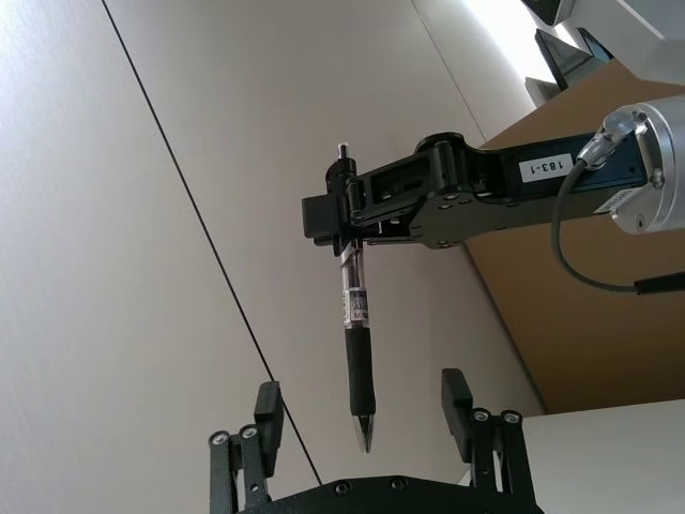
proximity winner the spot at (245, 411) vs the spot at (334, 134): spot at (245, 411)
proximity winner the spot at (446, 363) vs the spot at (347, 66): spot at (446, 363)
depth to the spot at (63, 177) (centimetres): 47
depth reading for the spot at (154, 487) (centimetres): 42
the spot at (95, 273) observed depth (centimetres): 46
